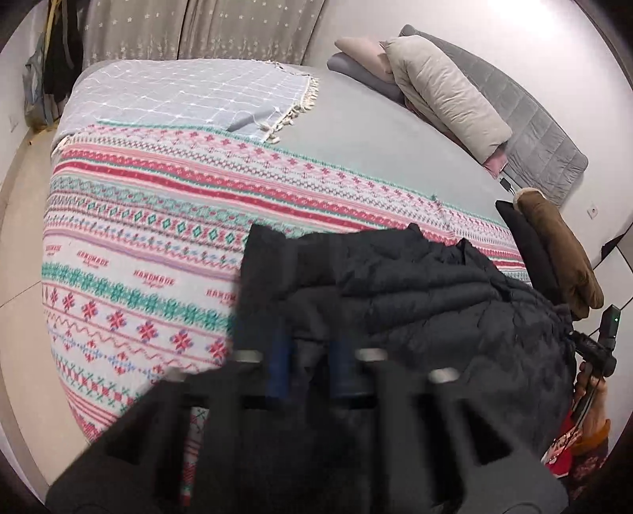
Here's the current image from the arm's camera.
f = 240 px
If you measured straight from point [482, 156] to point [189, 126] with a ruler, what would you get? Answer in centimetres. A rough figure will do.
136 cm.
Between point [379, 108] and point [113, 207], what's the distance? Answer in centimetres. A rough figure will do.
107 cm.
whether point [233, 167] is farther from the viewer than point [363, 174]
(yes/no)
No.
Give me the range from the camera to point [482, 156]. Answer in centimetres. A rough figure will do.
102 cm.
